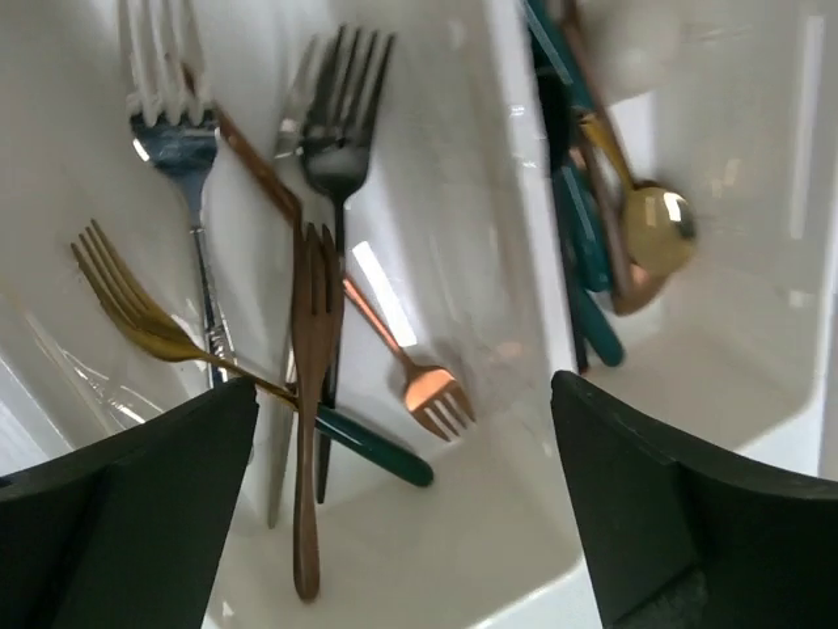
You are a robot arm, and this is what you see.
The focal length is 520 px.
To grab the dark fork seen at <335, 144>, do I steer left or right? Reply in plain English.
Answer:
Measured against the claw, the dark fork seen at <335, 144> lies left.
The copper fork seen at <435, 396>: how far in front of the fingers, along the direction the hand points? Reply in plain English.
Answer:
Along the tool axis, the copper fork seen at <435, 396> sits beyond the tool tip by 52 mm.
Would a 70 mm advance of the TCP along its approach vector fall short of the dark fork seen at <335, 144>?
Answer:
yes
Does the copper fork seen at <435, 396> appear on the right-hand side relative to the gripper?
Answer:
yes
